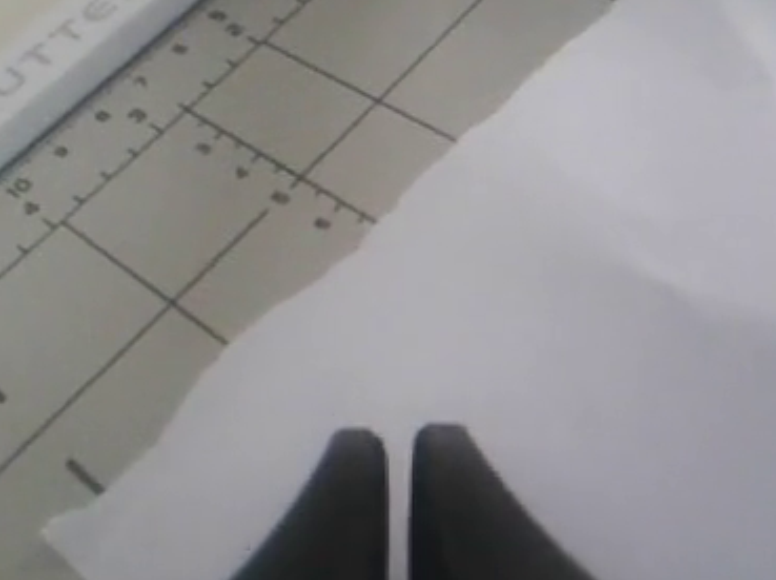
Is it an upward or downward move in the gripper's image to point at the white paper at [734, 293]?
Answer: up
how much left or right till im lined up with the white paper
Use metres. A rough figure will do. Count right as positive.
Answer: +0.05
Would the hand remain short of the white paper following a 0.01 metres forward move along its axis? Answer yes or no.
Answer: Yes
